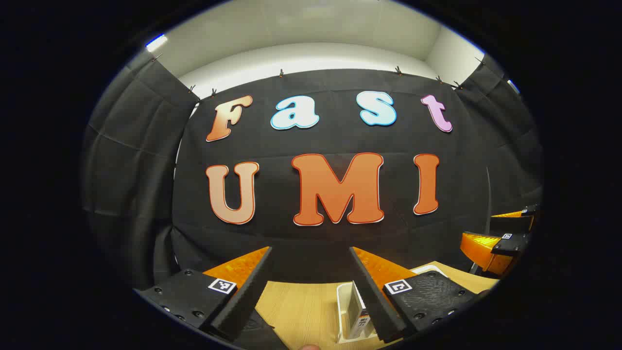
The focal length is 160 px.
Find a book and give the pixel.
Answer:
(356,311)

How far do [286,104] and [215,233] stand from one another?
0.822 m

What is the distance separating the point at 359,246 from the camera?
59.3 cm

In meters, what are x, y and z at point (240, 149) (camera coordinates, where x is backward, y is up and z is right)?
(-0.662, 0.152, -0.325)

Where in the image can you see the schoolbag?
[260,333]

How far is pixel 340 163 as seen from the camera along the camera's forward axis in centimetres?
61.0

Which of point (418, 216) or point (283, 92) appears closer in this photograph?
point (418, 216)

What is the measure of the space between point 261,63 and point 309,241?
1.213 metres

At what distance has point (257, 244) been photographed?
0.634 m

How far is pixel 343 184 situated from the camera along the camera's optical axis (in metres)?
0.599

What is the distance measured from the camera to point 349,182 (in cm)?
59.7

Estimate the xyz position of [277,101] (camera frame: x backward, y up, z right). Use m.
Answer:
(-0.677, 0.436, -0.163)

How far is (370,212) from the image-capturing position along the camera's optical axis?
1.896 feet

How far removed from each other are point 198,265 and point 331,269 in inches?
32.10

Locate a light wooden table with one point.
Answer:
(297, 306)

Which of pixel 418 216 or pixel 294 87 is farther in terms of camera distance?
pixel 294 87

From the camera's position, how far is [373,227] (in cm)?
57.7

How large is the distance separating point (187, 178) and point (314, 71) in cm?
97.6

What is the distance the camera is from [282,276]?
0.627m
